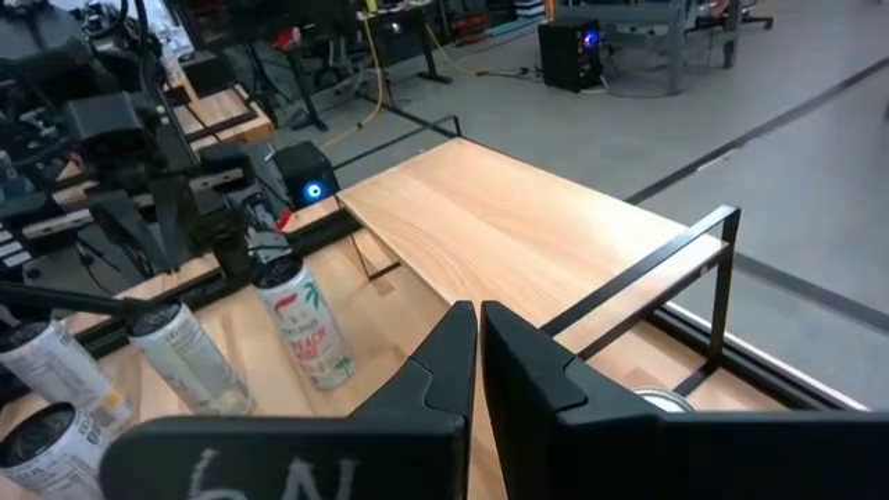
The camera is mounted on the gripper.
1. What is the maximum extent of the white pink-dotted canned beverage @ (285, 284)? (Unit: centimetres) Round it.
That's around 14cm.
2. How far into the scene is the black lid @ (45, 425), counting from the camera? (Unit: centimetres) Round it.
Somewhere near 34cm.
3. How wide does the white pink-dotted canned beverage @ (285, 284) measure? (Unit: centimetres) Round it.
Maybe 5cm.
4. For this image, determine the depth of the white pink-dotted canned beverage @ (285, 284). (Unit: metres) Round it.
It's about 0.41m away.
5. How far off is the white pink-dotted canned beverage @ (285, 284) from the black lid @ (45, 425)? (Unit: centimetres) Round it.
Roughly 20cm in a straight line.
